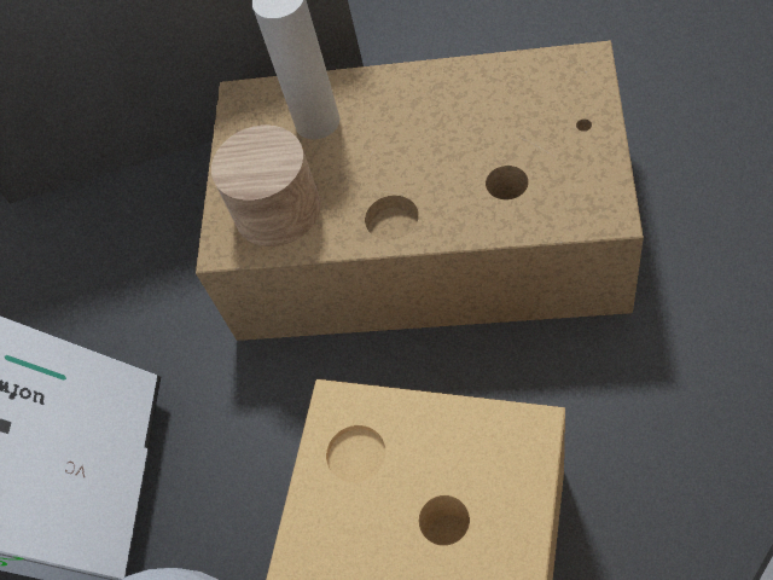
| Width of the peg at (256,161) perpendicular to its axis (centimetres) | 3.4 |
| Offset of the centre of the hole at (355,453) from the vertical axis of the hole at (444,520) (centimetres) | 3.6 |
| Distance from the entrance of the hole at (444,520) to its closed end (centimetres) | 2.0 |
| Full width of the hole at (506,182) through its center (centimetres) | 1.6 |
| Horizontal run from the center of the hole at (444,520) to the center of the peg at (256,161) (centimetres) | 14.1 |
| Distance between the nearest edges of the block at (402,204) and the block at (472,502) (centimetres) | 4.9 |
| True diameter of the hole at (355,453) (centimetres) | 2.0 |
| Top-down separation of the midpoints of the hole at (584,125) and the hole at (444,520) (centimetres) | 16.5 |
